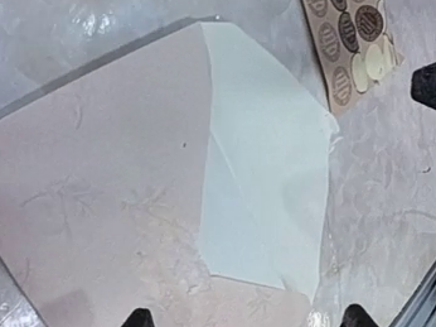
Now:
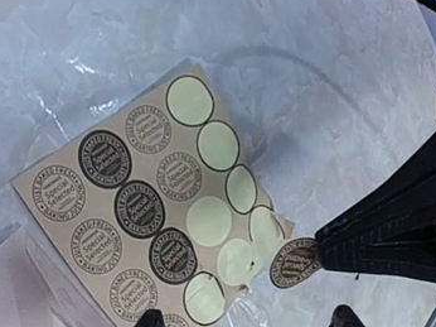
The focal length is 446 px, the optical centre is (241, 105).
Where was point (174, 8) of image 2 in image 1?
out of view
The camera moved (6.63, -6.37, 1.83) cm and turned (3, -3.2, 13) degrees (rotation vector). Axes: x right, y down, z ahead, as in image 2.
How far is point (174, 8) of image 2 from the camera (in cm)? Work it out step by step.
Match in image 1: out of view, so can't triangulate
Depth: about 25.2 cm
